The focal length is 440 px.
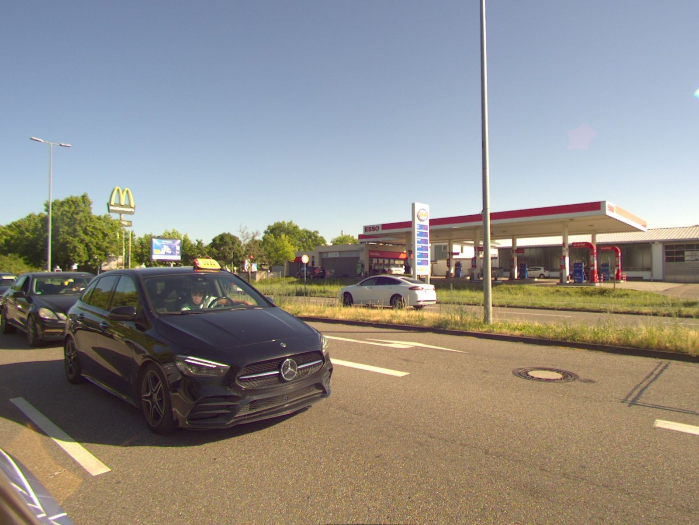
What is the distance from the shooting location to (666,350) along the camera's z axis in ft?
22.6

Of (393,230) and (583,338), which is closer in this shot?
(583,338)

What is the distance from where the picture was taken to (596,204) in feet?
99.7

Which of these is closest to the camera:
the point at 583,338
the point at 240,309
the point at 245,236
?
the point at 240,309

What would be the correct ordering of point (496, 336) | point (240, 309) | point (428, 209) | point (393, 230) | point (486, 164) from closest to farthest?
point (240, 309)
point (496, 336)
point (486, 164)
point (428, 209)
point (393, 230)

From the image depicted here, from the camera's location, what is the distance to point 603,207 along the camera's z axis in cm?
3007

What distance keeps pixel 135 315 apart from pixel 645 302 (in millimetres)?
23708

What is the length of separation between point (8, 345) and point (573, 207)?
1292 inches

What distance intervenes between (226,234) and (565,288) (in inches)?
2243

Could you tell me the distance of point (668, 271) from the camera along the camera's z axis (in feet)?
152

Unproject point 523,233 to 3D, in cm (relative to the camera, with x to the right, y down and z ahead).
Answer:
(1826, -290, 4503)

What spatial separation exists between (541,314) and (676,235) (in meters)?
43.1

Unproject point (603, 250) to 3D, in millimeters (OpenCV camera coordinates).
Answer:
(24432, -1120, 40902)

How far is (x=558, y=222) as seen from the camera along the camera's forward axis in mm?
34955

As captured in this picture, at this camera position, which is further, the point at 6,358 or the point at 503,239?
the point at 503,239

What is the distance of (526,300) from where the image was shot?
2523 centimetres

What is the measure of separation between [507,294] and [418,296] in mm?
15842

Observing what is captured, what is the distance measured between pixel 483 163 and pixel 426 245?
22.6 metres

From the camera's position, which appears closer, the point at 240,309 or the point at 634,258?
the point at 240,309

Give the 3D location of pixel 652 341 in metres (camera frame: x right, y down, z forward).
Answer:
(5.13, 1.30, 7.18)

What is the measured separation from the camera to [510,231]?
4226 cm

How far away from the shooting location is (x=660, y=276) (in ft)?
153

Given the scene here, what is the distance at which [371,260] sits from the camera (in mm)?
61625
